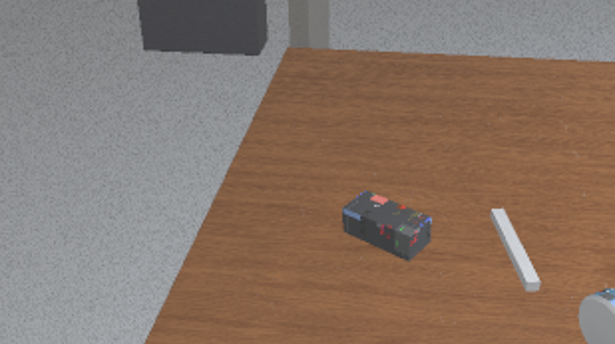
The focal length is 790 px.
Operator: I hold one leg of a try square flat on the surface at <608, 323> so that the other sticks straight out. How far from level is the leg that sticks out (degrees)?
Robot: 1
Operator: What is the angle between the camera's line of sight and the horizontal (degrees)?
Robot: 32
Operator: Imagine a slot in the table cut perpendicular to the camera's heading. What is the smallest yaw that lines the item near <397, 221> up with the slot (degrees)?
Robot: 40
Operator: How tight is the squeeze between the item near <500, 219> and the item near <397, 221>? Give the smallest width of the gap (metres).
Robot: 0.106
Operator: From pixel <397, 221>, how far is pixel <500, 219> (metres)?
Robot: 0.168
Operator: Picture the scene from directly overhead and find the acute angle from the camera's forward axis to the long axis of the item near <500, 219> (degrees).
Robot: 3
